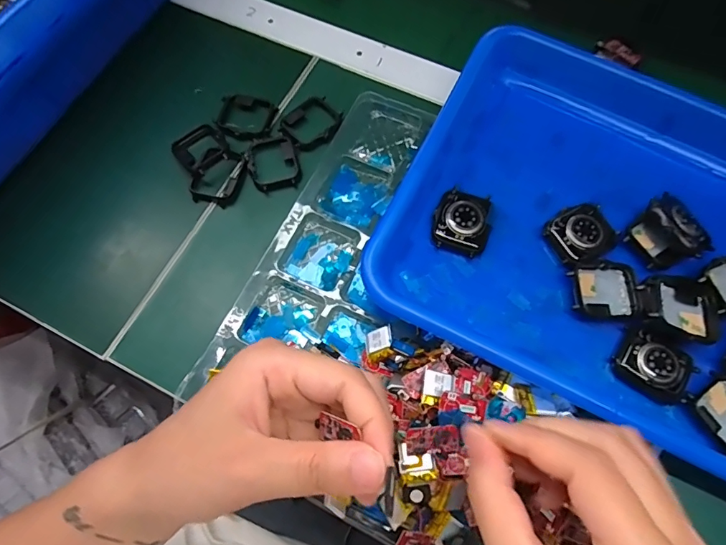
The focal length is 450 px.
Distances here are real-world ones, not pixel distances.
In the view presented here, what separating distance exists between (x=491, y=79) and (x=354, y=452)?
309 mm

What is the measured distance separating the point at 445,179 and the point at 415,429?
165 millimetres

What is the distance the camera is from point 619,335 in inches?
11.05

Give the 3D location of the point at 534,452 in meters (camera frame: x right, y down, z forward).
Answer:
(0.066, 0.069, 0.173)

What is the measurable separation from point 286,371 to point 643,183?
0.29 m

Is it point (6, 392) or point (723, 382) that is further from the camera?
point (6, 392)

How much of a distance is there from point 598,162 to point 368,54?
0.21m

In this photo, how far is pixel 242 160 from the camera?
1.141 feet

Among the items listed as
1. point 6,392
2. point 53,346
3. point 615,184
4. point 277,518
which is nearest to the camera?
point 615,184

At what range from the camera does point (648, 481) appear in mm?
168

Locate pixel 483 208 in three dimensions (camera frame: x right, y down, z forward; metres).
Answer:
(0.079, -0.042, 0.296)

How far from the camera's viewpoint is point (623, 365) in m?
0.27

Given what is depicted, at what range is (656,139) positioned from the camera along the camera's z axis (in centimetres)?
34.2

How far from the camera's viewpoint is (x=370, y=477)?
0.16m

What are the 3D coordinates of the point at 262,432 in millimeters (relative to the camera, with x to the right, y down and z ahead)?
(-40, 63, 179)

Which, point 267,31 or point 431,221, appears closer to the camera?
point 431,221

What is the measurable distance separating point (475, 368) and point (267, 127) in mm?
241

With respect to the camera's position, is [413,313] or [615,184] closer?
[413,313]

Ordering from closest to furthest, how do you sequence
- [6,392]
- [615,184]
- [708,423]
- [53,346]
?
[708,423], [615,184], [6,392], [53,346]

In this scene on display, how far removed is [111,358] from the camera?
30.5 cm

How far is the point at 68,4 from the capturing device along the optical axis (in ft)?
1.06

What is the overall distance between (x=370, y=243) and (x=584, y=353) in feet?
0.48

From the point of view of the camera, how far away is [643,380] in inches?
10.64
